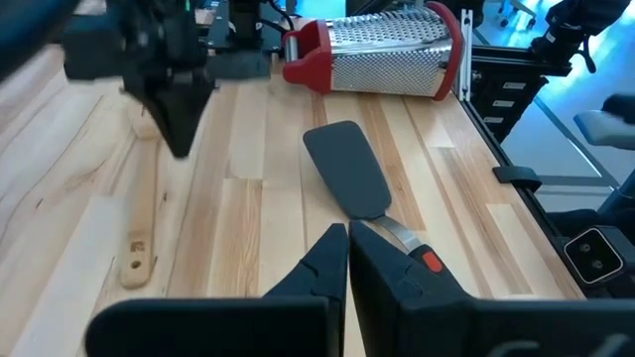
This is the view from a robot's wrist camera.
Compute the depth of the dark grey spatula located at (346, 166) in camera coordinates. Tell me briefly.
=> 36.4 cm from the camera.
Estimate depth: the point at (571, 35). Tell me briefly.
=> 58.9 cm from the camera.
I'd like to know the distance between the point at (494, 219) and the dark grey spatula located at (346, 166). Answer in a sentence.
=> My estimate is 18.2 cm.
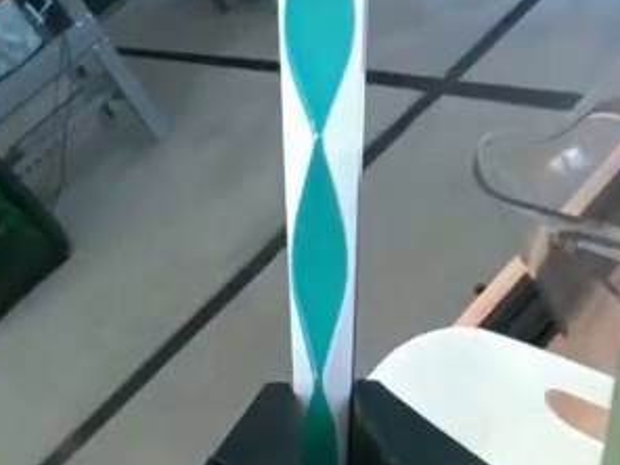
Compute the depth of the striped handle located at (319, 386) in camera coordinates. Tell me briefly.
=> 9.2 cm from the camera.
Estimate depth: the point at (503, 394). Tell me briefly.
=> 19.8 cm from the camera.
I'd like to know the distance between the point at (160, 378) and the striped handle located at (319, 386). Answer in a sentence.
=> My estimate is 182.3 cm.
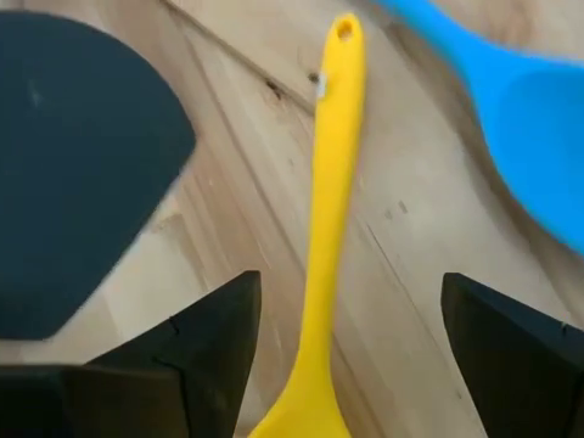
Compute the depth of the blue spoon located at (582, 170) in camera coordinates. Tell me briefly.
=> 12.3 cm from the camera.
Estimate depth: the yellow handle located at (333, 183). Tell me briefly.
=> 13.8 cm from the camera.
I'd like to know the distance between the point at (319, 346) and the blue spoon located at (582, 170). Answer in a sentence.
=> My estimate is 10.3 cm.
